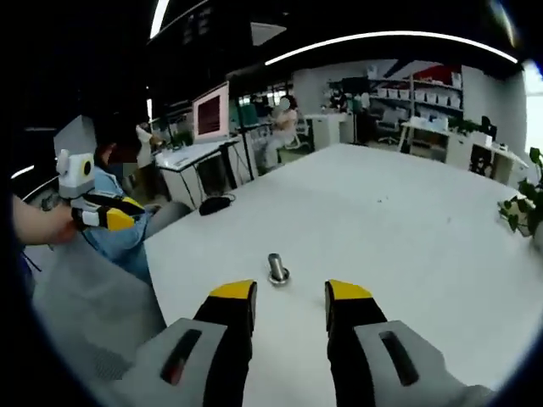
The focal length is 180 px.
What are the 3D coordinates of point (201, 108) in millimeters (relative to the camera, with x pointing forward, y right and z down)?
(731, -412, -463)

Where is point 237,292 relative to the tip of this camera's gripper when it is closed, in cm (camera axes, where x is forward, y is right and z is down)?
(-4.1, -3.7, -0.6)

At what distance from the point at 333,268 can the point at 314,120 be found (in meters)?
3.63

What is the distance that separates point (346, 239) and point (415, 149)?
401.2cm

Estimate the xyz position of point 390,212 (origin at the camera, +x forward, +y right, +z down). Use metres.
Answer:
(0.421, 0.284, 0.027)

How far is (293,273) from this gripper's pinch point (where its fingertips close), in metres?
0.20

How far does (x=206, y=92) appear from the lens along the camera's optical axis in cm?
67.0

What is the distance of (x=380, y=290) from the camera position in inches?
9.58

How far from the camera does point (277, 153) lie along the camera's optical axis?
249.6 cm

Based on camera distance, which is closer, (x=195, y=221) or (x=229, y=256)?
(x=229, y=256)

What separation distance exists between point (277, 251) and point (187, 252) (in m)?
0.23

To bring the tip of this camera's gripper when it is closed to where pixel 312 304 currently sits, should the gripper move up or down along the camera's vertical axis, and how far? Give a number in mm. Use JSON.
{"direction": "down", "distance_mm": 108}

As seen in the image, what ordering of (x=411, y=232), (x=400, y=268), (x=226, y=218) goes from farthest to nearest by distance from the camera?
(x=226, y=218)
(x=411, y=232)
(x=400, y=268)

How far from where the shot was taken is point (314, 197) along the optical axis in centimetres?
55.0

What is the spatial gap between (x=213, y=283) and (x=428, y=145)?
4.81m

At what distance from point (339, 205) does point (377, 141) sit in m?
4.76

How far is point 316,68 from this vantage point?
4948 millimetres

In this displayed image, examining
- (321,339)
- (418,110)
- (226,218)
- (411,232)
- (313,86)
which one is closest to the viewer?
(321,339)

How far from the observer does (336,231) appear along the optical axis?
39.4 cm

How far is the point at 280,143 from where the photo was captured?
97.04 inches

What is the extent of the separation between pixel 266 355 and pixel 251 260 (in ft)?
0.66

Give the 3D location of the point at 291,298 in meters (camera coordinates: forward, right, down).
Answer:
(0.265, 0.011, 0.159)

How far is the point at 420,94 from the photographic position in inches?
122.27

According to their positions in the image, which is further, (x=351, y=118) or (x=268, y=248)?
(x=351, y=118)

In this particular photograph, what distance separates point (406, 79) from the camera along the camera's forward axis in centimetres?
327.1

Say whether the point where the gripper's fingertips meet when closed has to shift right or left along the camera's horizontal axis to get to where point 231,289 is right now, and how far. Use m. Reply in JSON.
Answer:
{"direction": "left", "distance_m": 0.041}

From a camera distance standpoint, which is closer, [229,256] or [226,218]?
[229,256]
